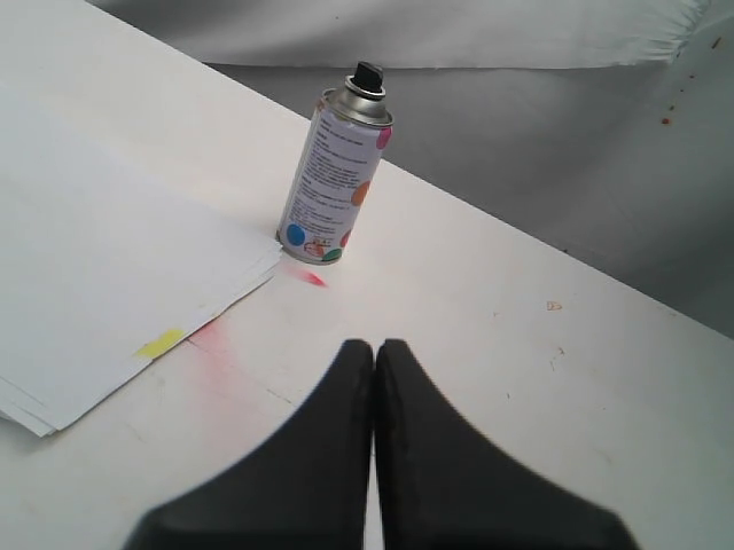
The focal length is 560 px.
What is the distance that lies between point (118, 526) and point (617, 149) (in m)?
0.88

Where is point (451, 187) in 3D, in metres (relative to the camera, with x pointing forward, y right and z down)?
(1.024, 0.155, -0.117)

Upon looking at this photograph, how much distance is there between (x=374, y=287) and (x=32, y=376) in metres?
0.26

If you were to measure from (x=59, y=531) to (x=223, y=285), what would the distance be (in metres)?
0.19

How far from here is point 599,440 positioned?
41.7 cm

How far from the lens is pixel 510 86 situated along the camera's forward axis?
91.1cm

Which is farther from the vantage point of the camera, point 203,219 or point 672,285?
point 672,285

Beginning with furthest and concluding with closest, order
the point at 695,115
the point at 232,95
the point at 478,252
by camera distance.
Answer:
1. the point at 695,115
2. the point at 232,95
3. the point at 478,252

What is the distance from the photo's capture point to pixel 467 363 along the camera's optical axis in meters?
0.44

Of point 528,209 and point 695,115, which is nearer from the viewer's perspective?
point 695,115

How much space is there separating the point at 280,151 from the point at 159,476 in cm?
41.3

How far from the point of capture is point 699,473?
0.43 meters

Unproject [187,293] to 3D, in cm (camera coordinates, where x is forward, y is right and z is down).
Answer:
(39.3, -12.4, 2.9)

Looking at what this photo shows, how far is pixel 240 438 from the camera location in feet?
1.04

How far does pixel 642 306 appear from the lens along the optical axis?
625 mm

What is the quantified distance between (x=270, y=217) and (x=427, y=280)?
0.507 feet

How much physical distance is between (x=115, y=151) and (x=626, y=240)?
81.6 cm

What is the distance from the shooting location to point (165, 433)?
304 mm

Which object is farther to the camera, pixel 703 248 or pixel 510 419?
pixel 703 248

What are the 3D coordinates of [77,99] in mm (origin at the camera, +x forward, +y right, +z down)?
(571, -288, -153)

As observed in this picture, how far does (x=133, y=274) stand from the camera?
390 millimetres

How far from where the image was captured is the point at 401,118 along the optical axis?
3.261ft

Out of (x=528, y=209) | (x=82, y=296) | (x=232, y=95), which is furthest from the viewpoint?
(x=528, y=209)
